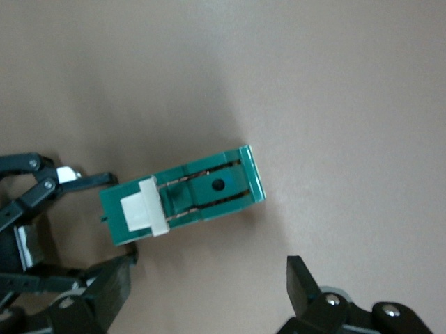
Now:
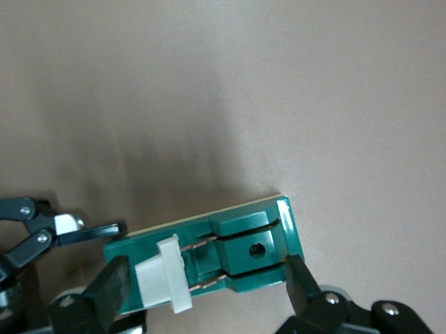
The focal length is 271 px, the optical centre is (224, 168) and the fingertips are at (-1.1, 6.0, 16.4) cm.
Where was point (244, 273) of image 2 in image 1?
[209, 203]
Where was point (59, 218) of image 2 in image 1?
[61, 169]
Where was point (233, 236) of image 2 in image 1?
[198, 174]
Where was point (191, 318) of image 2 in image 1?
[176, 252]
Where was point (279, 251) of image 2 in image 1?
[236, 184]
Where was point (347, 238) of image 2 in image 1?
[307, 182]
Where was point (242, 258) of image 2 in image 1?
[206, 191]
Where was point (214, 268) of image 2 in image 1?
[187, 205]
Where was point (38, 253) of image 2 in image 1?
[46, 196]
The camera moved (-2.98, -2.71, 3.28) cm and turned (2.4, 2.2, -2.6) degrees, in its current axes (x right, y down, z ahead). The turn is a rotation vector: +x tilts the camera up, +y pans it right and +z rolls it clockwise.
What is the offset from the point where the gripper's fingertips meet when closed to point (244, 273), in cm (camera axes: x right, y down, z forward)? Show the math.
Match in image 1: (209, 203)
Lens distortion: small
With the camera's turn undone = (209, 203) rotated by (-2.4, -2.2, 2.6) degrees = (197, 214)
Parallax in y = 214 − 273 = -59 px
Pixels from centre = 214 − 168 = 46 px
Depth = (focal length × move down − pixels from centre × move ahead) ÷ parallax = (271 × (-2.71) − 46 × 3.28) ÷ (-59) = (-734.41 − 150.88) ÷ (-59) = -885.29 ÷ (-59) = 15.0 cm
Right of the camera = (x − centre x) × depth ÷ focal length = (244 − 224) × 15.0 ÷ 271 = 1.1 cm
Down from the camera = (y − centre y) × depth ÷ focal length = (273 − 168) × 15.0 ÷ 271 = 5.8 cm
From the fingertips = (right, down, depth) − fingertips = (1.1, 5.8, 15.0) − (-1.1, 6.0, 16.4) = (2.2, -0.2, -1.4) cm
Is that point where the fingertips would close? maybe
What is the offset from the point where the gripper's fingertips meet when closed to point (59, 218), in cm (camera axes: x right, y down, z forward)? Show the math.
Match in image 1: (61, 169)
Lens distortion: small
With the camera's turn undone = (61, 169) rotated by (-2.4, -2.2, 2.6) degrees = (46, 173)
Parallax in y = 173 − 218 = -45 px
Pixels from centre = 173 − 168 = 5 px
Depth = (focal length × move down − pixels from centre × move ahead) ÷ parallax = (271 × (-2.71) − 5 × 3.28) ÷ (-45) = (-734.41 − 16.4) ÷ (-45) = -750.81 ÷ (-45) = 16.7 cm
Right of the camera = (x − centre x) × depth ÷ focal length = (59 − 224) × 16.7 ÷ 271 = -10.2 cm
Down from the camera = (y − centre y) × depth ÷ focal length = (218 − 168) × 16.7 ÷ 271 = 3.1 cm
From the fingertips = (right, down, depth) − fingertips = (-10.2, 3.1, 16.7) − (-1.1, 6.0, 16.4) = (-9.1, -2.9, 0.3) cm
Is that point where the fingertips would close? no
